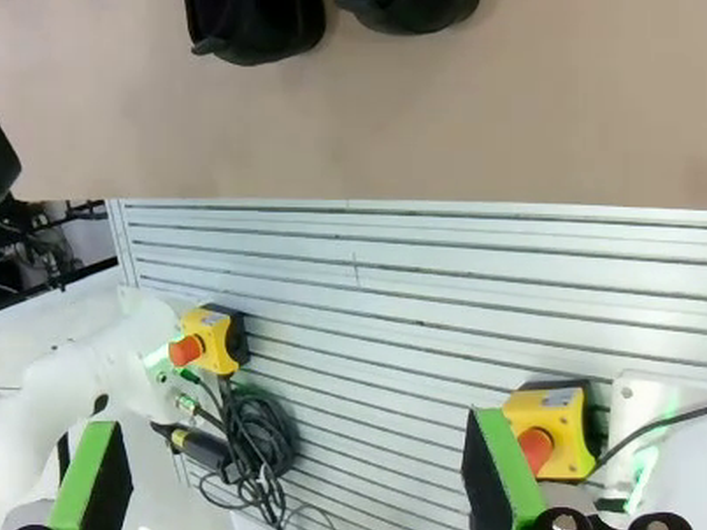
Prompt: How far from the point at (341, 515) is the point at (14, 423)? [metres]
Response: Looks like 0.479 m.

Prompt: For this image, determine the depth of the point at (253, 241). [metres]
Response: Estimated at 0.804 m.

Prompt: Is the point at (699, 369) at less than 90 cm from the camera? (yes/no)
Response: yes

